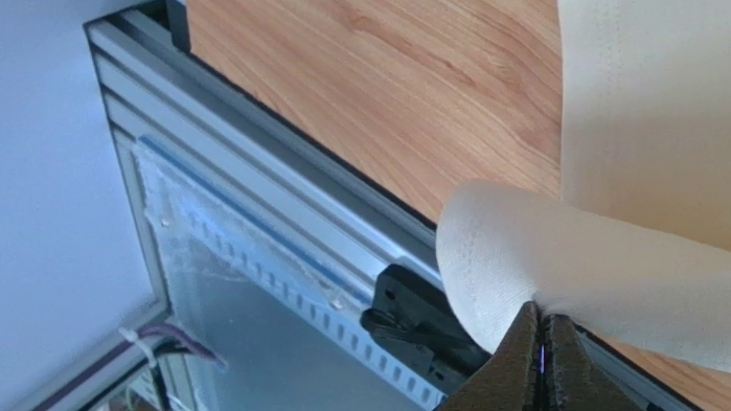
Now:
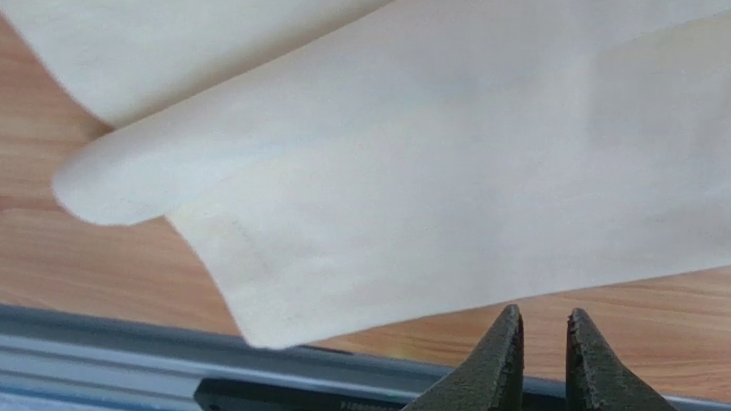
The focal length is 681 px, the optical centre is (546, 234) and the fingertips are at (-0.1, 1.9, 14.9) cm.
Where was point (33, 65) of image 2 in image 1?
out of view
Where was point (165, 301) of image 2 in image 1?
[426, 182]
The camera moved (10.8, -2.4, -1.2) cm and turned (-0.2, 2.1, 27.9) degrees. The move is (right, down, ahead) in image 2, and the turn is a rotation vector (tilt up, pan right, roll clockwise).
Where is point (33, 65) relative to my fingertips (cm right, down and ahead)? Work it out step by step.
Match in image 1: out of view, so can't triangulate
Estimated depth ≈ 21.0 cm
Right of the camera ≈ -16.0 cm
Down from the camera ≈ -5.3 cm
Offset = (right, down, depth) − fingertips = (-16.0, -5.3, 21.0) − (-0.1, 1.9, 14.9) = (-15.9, -7.2, 6.1) cm
If I closed now, would that point be between the fingertips? no
